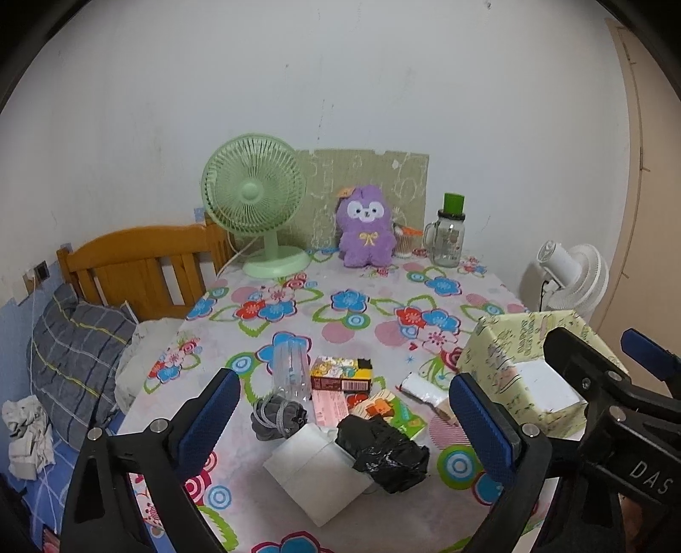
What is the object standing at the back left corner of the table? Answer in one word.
Fan
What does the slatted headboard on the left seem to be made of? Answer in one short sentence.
It seems to be made of wood.
Depth of the crumpled black plastic bag at column 383, row 447 from the viewer?
Around 20.4 cm.
The floral counter at column 383, row 323 and point column 322, row 358: distance?
Around 14.2 cm.
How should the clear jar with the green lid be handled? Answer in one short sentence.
Grip it gently by its handle or body and keep it upright, since it may break if dropped.
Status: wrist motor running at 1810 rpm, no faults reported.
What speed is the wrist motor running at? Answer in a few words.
1810 rpm
Is point column 494, row 374 further back in the scene than the floral counter at column 383, row 323? True or false?
False.
I need to know: is point column 380, row 118 over 100 cm from the camera? True or false?
False.
